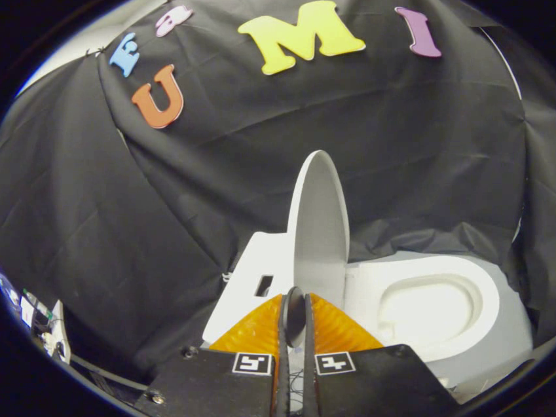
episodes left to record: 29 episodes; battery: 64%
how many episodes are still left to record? 29 episodes
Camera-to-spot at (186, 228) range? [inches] Roughly 46.1 inches.
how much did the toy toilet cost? i can't tell the price from a photo.
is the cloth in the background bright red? no, it's black.
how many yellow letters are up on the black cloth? just one
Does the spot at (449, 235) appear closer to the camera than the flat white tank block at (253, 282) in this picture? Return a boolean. False
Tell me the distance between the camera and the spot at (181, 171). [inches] Roughly 38.8 inches.
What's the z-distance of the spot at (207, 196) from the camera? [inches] Roughly 43.9 inches.
